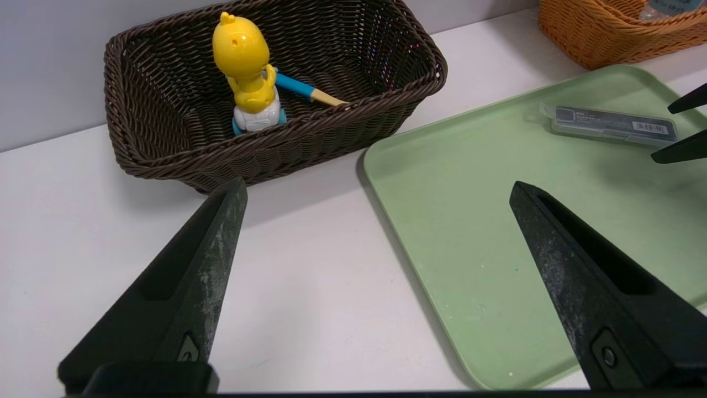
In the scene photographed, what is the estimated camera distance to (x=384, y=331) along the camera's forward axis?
300mm

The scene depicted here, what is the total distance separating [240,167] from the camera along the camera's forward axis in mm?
329

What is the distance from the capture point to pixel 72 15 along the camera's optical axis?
0.349 meters

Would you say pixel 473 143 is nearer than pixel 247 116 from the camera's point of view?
No

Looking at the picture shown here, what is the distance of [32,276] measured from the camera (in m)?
0.341

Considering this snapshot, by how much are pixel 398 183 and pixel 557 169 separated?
170 mm

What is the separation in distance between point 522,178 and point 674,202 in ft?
0.474

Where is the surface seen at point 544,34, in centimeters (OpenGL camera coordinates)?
(27.3, 23.7, -50.3)

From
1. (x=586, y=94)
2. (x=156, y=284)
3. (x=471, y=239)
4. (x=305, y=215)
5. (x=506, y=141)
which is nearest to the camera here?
(x=156, y=284)

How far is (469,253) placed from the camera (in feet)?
1.085

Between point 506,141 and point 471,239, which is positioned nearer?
point 471,239

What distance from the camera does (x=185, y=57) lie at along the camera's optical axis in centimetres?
39.5

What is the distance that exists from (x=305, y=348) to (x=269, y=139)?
17.5 cm

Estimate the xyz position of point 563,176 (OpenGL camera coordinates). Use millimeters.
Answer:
(220, 26, -371)

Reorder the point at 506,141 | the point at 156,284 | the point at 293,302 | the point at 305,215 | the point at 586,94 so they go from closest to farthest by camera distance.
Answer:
the point at 156,284 < the point at 293,302 < the point at 305,215 < the point at 506,141 < the point at 586,94

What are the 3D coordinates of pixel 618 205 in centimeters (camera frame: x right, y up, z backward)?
(26.3, -0.4, -35.0)

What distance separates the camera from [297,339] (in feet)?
0.983

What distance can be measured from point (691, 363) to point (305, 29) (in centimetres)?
44.6

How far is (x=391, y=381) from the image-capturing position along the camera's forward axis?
0.279 meters

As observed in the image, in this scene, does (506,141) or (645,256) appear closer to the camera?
(645,256)

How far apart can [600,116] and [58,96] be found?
613 mm

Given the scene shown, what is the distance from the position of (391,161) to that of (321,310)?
0.573ft

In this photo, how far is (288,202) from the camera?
37.3 cm
